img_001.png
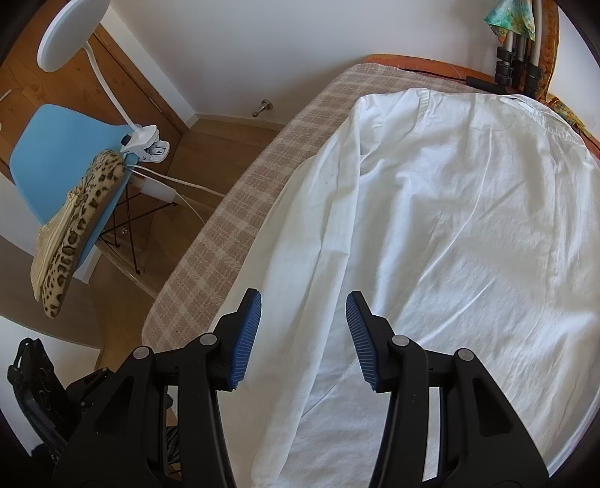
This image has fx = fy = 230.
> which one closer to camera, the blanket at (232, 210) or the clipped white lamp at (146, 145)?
the blanket
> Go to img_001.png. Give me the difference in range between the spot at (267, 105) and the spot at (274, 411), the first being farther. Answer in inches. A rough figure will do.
24 inches
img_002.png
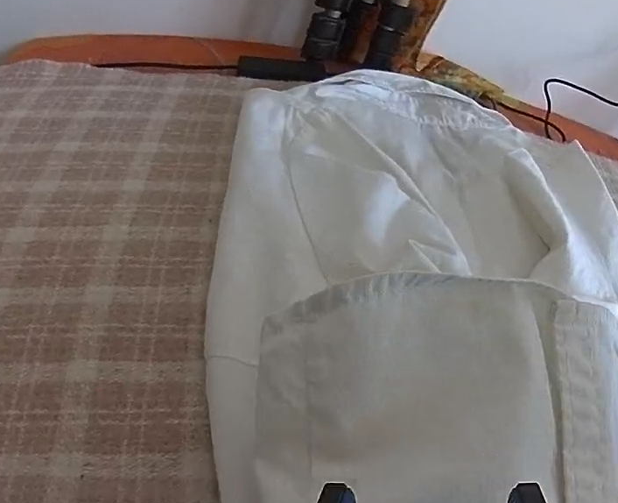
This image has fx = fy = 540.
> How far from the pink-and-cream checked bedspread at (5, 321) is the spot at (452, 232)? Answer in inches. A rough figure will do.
9 inches
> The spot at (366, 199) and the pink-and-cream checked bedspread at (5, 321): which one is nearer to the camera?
the pink-and-cream checked bedspread at (5, 321)
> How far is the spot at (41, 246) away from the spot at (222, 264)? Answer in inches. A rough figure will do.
4 inches
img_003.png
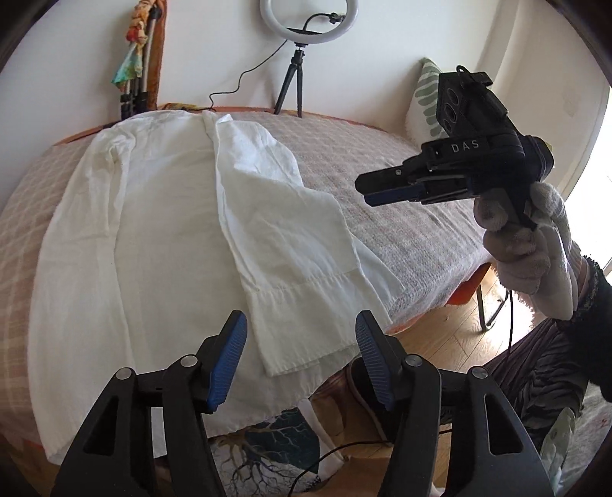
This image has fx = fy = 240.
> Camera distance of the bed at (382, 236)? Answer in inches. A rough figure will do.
11 inches
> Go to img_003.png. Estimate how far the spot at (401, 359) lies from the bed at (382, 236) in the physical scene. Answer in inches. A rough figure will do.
9 inches
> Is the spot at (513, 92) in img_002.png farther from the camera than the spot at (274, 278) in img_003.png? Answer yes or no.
yes
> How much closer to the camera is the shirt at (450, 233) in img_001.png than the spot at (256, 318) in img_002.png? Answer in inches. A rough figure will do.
2 inches
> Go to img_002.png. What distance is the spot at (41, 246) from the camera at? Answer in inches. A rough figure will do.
9 inches
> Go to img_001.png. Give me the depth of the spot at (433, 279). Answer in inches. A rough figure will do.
6 inches
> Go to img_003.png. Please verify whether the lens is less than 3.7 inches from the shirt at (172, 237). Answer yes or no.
no
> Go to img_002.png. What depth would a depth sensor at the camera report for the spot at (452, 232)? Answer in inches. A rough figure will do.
11 inches
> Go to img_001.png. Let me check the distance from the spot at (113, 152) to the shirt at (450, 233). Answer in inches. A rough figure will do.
23 inches
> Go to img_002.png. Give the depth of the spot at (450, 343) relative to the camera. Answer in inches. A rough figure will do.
7 inches
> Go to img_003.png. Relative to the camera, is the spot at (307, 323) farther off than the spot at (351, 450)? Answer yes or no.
no
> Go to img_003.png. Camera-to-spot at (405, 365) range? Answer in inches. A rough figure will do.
3 inches
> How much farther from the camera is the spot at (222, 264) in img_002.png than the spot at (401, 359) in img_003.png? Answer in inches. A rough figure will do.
6 inches
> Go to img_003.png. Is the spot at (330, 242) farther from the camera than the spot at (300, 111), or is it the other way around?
the spot at (300, 111)
